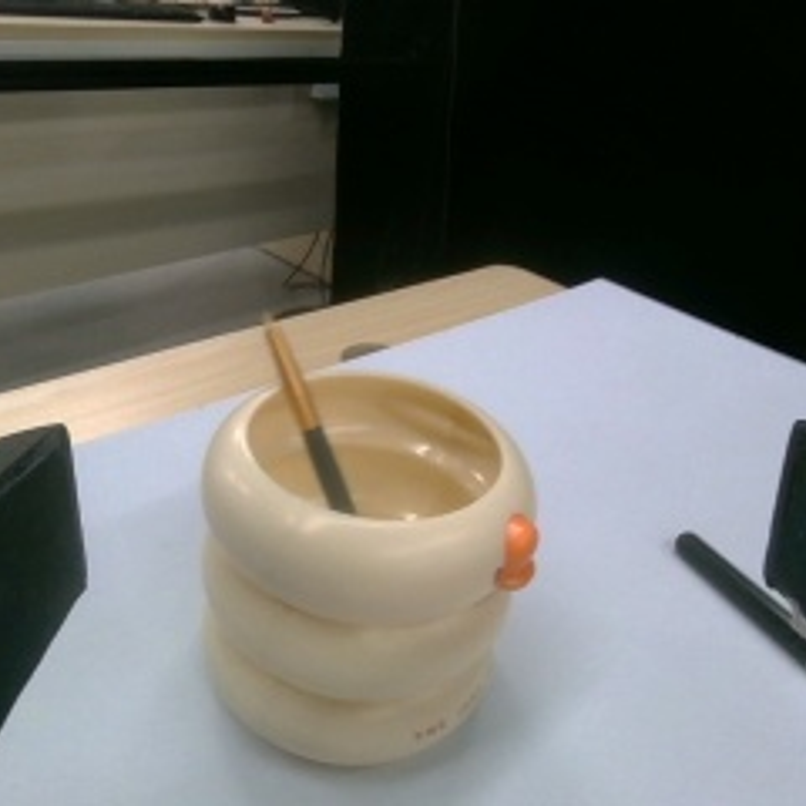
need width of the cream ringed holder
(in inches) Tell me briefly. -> Roughly 3.8 in.
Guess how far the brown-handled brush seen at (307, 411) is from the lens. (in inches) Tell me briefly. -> Looks like 9.2 in.
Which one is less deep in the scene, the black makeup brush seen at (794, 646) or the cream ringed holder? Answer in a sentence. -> It's the cream ringed holder.
